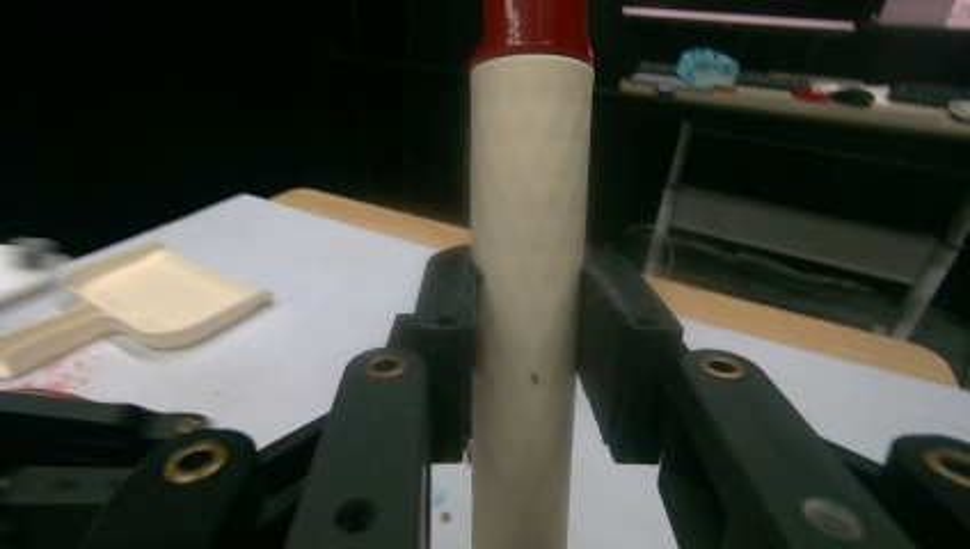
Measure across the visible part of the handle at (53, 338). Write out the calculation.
True span ≈ 2.9 cm
Endpoints: (46, 321), (60, 355)
Span in pixels = √((60 - 46)² + (355 - 321)²) = 37 px
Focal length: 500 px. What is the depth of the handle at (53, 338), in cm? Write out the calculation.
Distance from the camera = focal length · true span / span in pixels = 500 · 2.9 / 37 = 39.2 cm
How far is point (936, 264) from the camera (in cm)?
139.1
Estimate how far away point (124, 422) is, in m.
0.129
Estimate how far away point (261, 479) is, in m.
0.063
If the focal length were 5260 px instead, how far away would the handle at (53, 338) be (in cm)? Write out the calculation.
Distance from the camera = focal length · true span / span in pixels = 5260 · 2.9 / 37 = 412.3 cm
